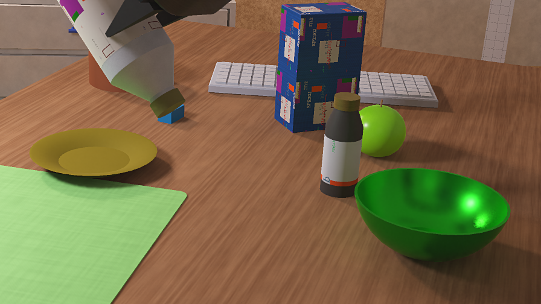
Question: Which has the lower depth value, the plate at (93, 152) or the surface at (185, 229)? Answer in a sentence.
Answer: Of the plate at (93, 152) and the surface at (185, 229), the lower depth value goes to the surface at (185, 229).

Question: Is the box at (317, 61) farther from the camera than the bottle at (342, 147), or is it the other way around? Answer in a sentence.
Answer: Between the box at (317, 61) and the bottle at (342, 147), the one lying at greater depth is the box.

Question: More than 0.5 m between the camera and the bowl at (430, 212)? Return a boolean.
Answer: true

Question: At what distance from the camera does the surface at (448, 224) appear? Report lengths in meters. Answer in a sentence.
Answer: The camera depth at the surface at (448, 224) is 0.92 m.

Question: Is the surface at (305, 139) more than 0.9 m from where the picture was taken? Return a boolean.
Answer: true

